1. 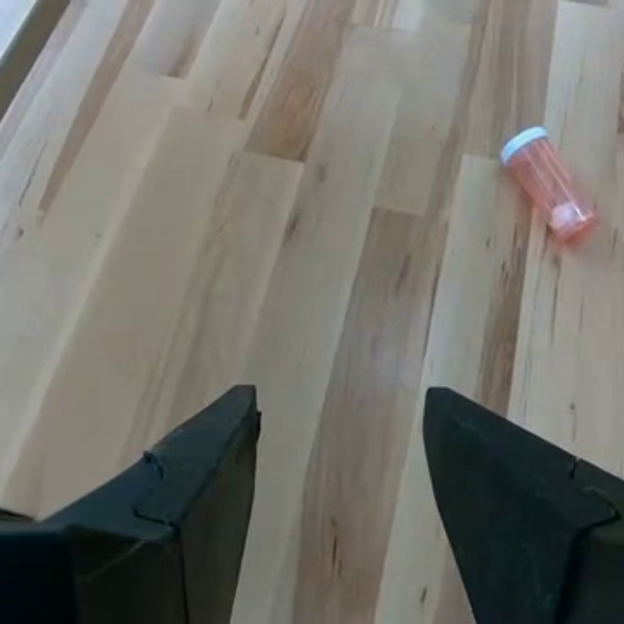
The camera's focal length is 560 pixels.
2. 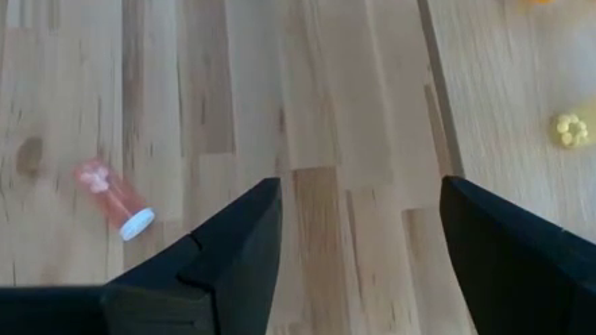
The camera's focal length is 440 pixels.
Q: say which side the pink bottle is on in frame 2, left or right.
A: left
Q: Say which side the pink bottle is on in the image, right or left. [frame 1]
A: right
